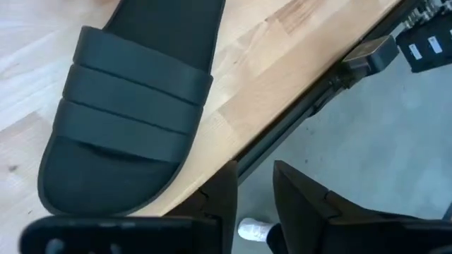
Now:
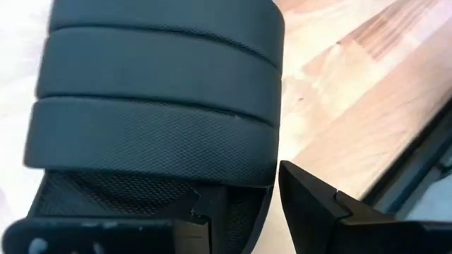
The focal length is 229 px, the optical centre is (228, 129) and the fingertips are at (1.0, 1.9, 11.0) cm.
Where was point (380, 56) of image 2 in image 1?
[292, 32]
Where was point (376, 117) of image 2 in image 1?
[282, 75]
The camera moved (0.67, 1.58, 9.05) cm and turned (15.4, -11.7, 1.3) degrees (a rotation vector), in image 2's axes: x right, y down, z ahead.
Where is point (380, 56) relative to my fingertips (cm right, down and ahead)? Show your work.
In image 1: (292, 32)
Lens distortion: small
Without the rotation = (292, 32) rotated by (-15.4, 11.7, -1.3) degrees = (338, 92)
Disparity in x = 338 − 380 = -42 px
Pixels from centre = 338 − 228 = 110 px
Depth = (focal length × move right − pixels from centre × move ahead) ÷ disparity = (229 × 0.67 − 110 × 9.05) ÷ (-42) = (153.43 − 995.5) ÷ (-42) = -842.07 ÷ (-42) = 20.0 cm
Right of the camera ≈ 13.4 cm
Down from the camera ≈ -6.5 cm
Offset = (right, down, depth) − fingertips = (13.4, -6.5, 20.0) − (1.0, 1.9, 11.0) = (12.4, -8.4, 9.0) cm
Would the fingertips close on that exact spot? no
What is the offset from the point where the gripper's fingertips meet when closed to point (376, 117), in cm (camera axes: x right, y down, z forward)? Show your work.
In image 1: (282, 75)
Lens distortion: small
Without the rotation = (282, 75) rotated by (-15.4, 11.7, -1.3) degrees = (332, 134)
Disparity in x = 332 − 376 = -44 px
Pixels from centre = 332 − 228 = 104 px
Depth = (focal length × move right − pixels from centre × move ahead) ÷ disparity = (229 × 0.67 − 104 × 9.05) ÷ (-44) = (153.43 − 941.2) ÷ (-44) = -787.77 ÷ (-44) = 17.9 cm
Right of the camera = (x − centre x) × depth ÷ focal length = (376 − 228) × 17.9 ÷ 229 = 11.6 cm
Down from the camera = (y − centre y) × depth ÷ focal length = (117 − 129) × 17.9 ÷ 229 = -0.9 cm
Offset = (right, down, depth) − fingertips = (11.6, -0.9, 17.9) − (1.0, 1.9, 11.0) = (10.6, -2.8, 6.9) cm
Would the fingertips close on that exact spot? no
